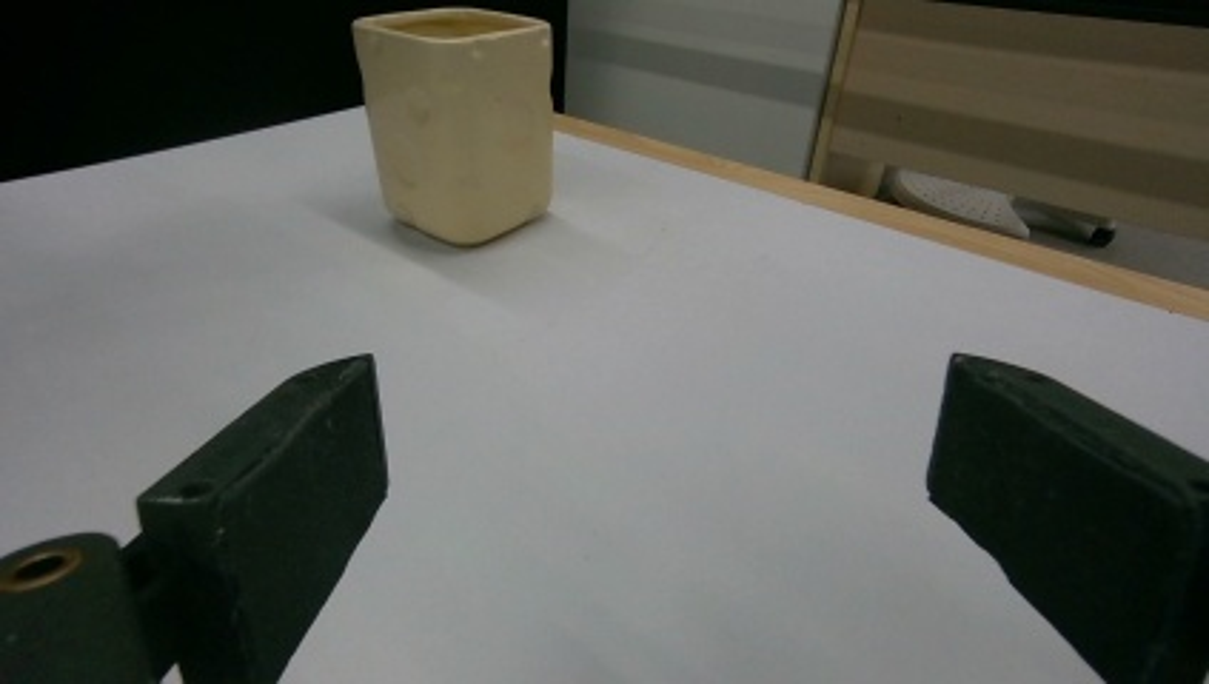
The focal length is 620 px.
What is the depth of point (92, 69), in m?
0.745
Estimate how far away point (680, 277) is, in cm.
32.9
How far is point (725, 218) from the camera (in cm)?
39.2
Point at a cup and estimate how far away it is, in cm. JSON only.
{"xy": [454, 64], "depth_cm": 28.5}
